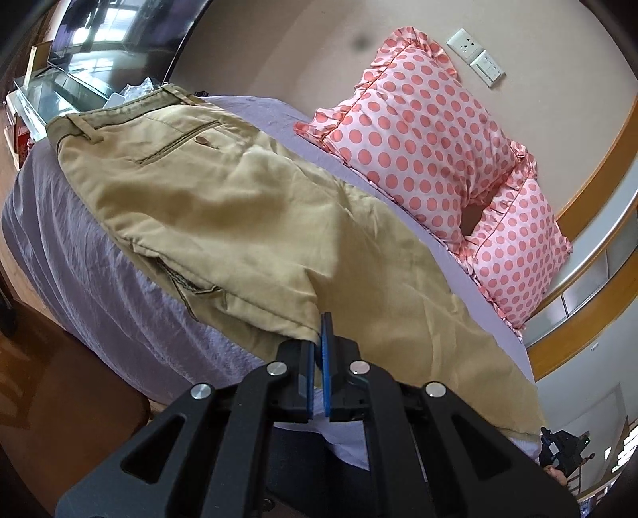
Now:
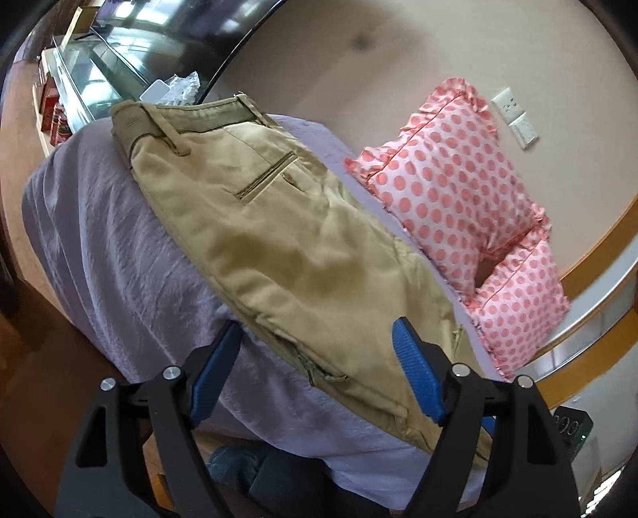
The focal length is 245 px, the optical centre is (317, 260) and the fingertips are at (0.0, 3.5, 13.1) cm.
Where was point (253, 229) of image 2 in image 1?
[141, 180]
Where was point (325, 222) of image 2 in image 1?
[236, 168]
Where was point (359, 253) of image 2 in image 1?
[279, 192]
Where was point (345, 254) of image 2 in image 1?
[253, 191]
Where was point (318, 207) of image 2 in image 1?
[229, 157]
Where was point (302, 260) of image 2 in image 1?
[191, 198]
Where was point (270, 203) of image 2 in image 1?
[174, 162]
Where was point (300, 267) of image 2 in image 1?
[189, 204]
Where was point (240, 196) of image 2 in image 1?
[141, 161]
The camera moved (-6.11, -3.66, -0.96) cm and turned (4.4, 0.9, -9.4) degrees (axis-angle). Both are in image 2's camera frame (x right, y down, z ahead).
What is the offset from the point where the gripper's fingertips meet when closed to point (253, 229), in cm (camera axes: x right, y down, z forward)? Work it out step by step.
Same point in image 1: (141, 180)
Lens distortion: too large to triangulate
Depth by eye ≈ 11.5 cm
Right of the camera = (x - centre x) × depth / focal length = (253 - 317) × 11.5 / 245 = -3.0 cm
Down from the camera = (y - centre y) × depth / focal length = (229 - 260) × 11.5 / 245 = -1.5 cm
Offset = (right, down, depth) - fingertips = (-3.0, -1.5, 11.5) - (0.0, 3.5, 13.1) = (-3.0, -5.0, -1.6) cm
Would closing now pinch that exact spot? no
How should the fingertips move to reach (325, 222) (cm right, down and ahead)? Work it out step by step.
Same point in image 1: (236, 168)
Lens distortion: too large to triangulate
Depth by eye ≈ 18.4 cm
Right of the camera = (x - centre x) × depth / focal length = (325 - 317) × 18.4 / 245 = 0.6 cm
Down from the camera = (y - centre y) × depth / focal length = (222 - 260) × 18.4 / 245 = -2.9 cm
Offset = (right, down, depth) - fingertips = (0.6, -2.9, 18.4) - (0.0, 3.5, 13.1) = (0.6, -6.4, 5.3) cm
Would closing now pinch that exact spot? no
